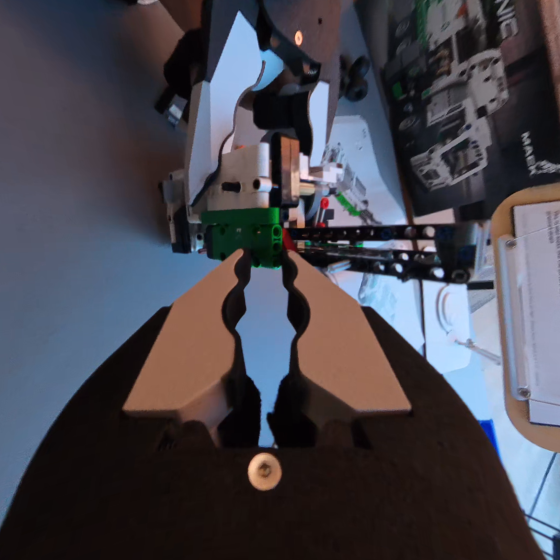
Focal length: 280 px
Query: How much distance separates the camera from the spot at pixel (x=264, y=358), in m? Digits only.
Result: 0.296
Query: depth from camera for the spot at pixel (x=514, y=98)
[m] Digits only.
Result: 0.357
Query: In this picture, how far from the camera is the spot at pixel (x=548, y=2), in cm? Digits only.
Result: 33.2
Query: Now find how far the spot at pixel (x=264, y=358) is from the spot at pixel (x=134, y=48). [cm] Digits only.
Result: 31.6
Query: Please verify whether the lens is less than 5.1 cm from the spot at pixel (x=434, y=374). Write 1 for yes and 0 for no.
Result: 0
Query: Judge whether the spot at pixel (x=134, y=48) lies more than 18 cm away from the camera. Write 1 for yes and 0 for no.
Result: 1
